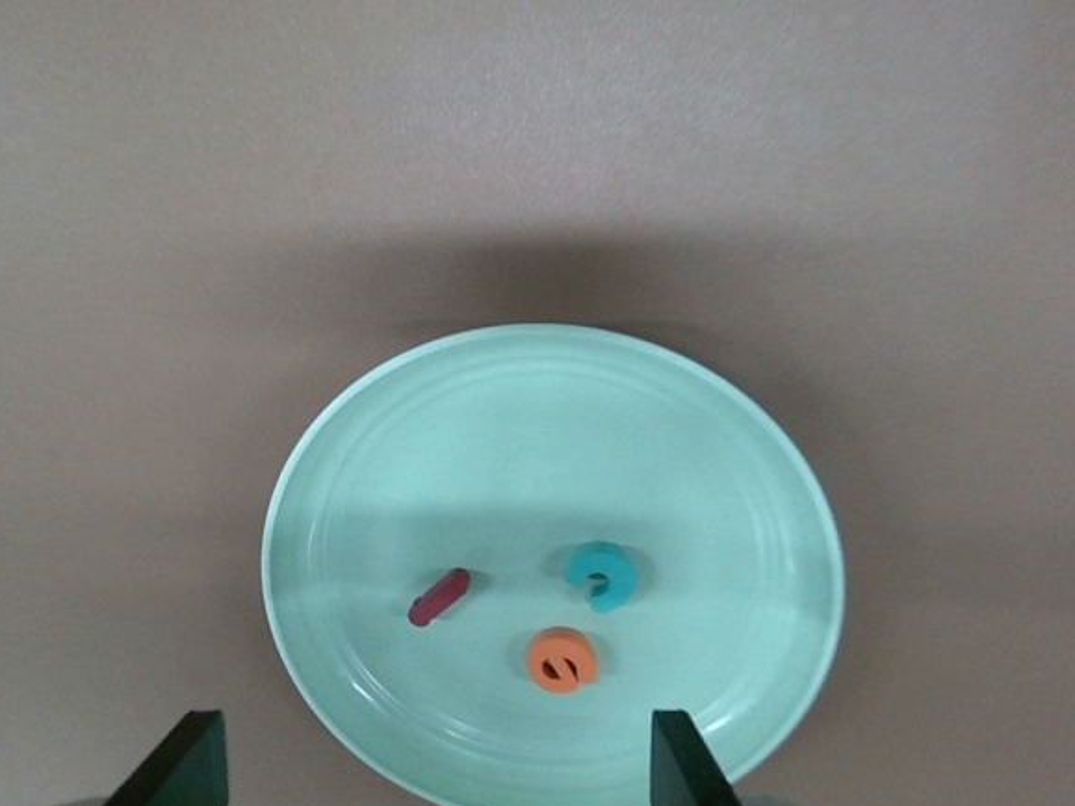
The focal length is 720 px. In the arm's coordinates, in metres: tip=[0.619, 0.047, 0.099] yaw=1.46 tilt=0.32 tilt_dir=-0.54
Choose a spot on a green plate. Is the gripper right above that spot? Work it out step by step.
Green plate: pixel (494, 450)
Spot straight below the gripper: (495, 519)
Gap right in the image ≈ 0.000 m
Gap up in the image ≈ 0.027 m
Image right, in the arm's axes = (cos(yaw), sin(yaw)) = (cos(1.46), sin(1.46)) = (0.111, 0.994)
Image up, in the arm's axes = (-sin(yaw), cos(yaw)) = (-0.994, 0.111)
Move = gap right × image right + gap up × image up = 0.000 × (0.111, 0.994) + 0.027 × (-0.994, 0.111) = (-0.027, 0.003) m
New position = tip + move = (0.619, 0.047) + (-0.027, 0.003) = (0.592, 0.050) m
Distance to move = √((-0.027)² + 0.003²) = 0.027 m
Lined up (within 0.02 m)? 0.027 ≥ 0.02, so no
